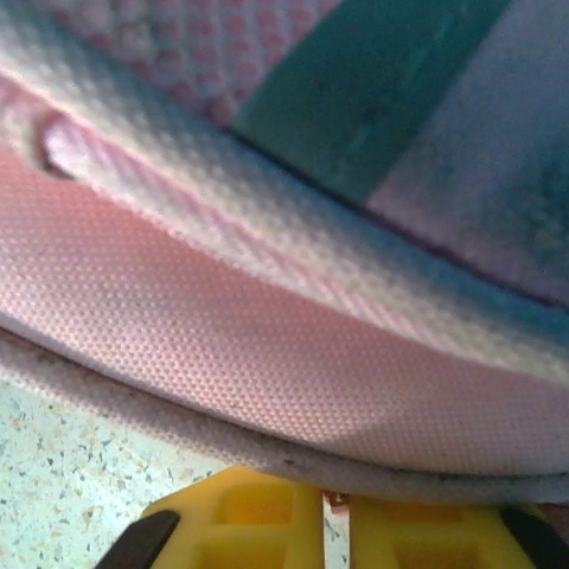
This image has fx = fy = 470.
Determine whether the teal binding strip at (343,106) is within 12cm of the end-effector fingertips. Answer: Yes
